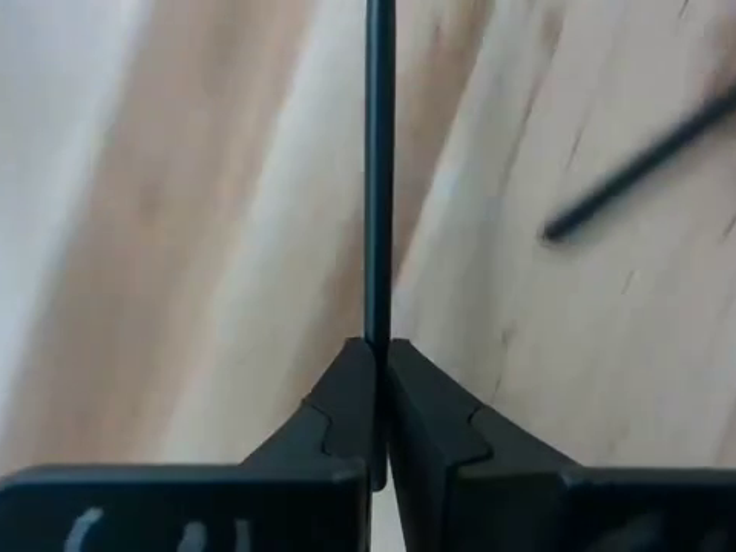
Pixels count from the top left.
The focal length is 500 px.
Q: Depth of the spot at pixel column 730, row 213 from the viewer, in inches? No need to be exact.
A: The spot at pixel column 730, row 213 sits about 5 in away.
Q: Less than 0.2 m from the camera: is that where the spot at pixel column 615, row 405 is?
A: yes
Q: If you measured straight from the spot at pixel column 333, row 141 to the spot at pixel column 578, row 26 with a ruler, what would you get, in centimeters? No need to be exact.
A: About 7 cm, straight-line.
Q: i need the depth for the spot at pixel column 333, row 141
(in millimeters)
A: That's 128 mm.
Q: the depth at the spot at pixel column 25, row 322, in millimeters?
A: It's about 126 mm away.
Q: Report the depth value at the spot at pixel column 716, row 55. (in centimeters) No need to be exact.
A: 13 cm, roughly.
